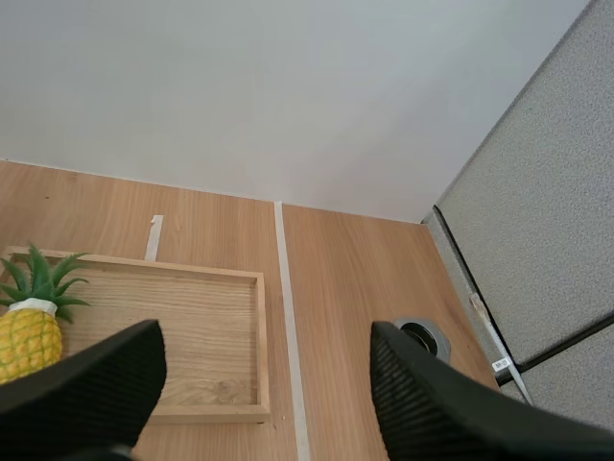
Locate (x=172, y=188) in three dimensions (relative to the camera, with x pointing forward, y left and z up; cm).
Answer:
(52.0, 19.2, 6.4)

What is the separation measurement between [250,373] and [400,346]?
1.037 ft

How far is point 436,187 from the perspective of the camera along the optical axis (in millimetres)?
593

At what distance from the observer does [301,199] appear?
57.2 cm

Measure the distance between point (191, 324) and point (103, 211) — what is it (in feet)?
0.63

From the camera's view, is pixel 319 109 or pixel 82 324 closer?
pixel 82 324

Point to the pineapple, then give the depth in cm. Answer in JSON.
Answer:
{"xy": [28, 331], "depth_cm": 28.5}

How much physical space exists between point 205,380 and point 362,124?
1.167ft

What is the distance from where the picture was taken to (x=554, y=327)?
1.407 ft

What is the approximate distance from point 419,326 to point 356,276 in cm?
10.7

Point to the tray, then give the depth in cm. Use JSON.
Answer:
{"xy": [206, 336], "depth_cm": 38.7}

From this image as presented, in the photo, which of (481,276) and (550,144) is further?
(481,276)

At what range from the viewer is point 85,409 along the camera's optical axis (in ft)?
0.25

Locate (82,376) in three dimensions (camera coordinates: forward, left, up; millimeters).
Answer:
(75, 46, -29)

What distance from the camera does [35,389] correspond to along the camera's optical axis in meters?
0.07

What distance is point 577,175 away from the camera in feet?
1.35

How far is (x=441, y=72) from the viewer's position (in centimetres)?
44.5

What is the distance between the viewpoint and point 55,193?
45.3 centimetres

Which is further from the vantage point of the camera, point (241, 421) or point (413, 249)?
point (413, 249)
